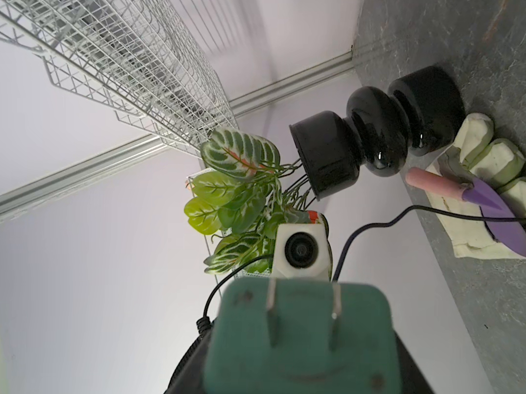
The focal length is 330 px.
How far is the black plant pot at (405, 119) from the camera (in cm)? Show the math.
Real size ≈ 18.2 cm
Edges: (300, 157), (462, 101)
Apparent size = sqrt((462 - 300)^2 + (157 - 101)^2) = 171 px
Depth = focal length * real size / apparent size = 330 * 18.2 / 171 = 35.1 cm
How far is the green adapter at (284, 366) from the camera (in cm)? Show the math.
Real size ≈ 3.9 cm
Edges: (206, 360), (400, 376)
Apparent size = sqrt((400 - 206)^2 + (376 - 360)^2) = 195 px
Depth = focal length * real size / apparent size = 330 * 3.9 / 195 = 6.6 cm
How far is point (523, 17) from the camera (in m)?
0.239
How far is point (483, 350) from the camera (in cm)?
56.1
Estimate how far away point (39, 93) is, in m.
0.502
